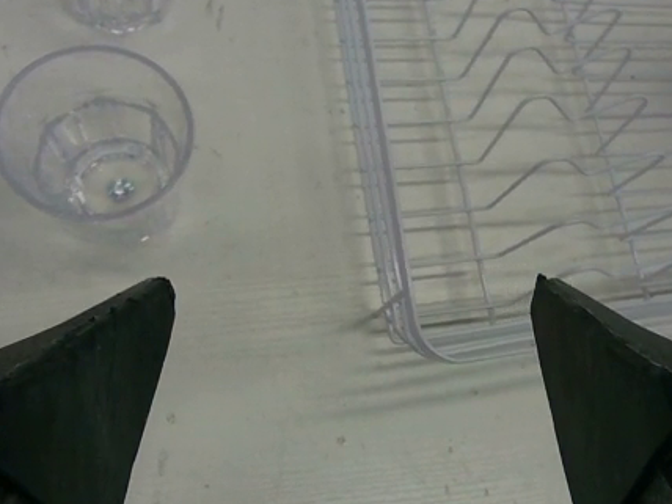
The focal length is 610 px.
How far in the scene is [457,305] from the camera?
378 mm

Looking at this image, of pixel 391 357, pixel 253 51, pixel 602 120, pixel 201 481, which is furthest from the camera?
pixel 602 120

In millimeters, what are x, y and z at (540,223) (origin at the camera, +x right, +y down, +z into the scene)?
(138, -19, 402)

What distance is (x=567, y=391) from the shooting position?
0.12 m

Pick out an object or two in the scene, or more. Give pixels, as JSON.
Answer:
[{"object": "rack", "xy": [355, 71]}]

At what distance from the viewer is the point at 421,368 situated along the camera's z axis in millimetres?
366

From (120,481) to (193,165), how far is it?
0.26 m

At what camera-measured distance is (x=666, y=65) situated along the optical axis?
1.495 ft

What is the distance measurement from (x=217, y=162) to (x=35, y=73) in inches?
4.60

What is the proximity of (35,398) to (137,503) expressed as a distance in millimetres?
259

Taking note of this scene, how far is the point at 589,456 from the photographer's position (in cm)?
11.0

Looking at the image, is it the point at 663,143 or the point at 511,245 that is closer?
the point at 511,245

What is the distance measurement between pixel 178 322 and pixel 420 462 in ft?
0.52

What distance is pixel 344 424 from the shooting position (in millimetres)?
351

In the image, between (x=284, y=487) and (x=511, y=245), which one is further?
(x=511, y=245)

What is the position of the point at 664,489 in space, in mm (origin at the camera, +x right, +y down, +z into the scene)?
(45, 32, 81)

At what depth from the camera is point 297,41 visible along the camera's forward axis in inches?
15.70

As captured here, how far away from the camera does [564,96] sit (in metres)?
0.43
